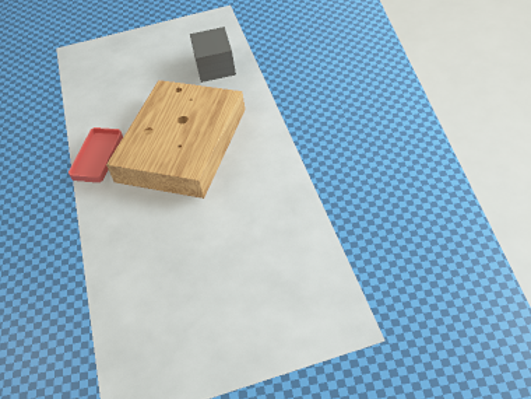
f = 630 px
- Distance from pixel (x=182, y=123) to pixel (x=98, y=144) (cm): 11.4
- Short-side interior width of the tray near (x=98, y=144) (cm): 3.9
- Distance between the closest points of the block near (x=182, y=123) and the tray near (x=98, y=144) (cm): 1.5
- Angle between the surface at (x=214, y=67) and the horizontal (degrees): 90
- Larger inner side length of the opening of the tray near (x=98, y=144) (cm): 8.0
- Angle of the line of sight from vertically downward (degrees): 40
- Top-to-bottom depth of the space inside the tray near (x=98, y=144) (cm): 0.8
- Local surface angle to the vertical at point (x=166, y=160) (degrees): 90
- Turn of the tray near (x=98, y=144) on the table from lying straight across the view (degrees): 79
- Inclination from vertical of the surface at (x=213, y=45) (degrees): 90
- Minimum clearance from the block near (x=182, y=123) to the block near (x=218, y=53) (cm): 4.0
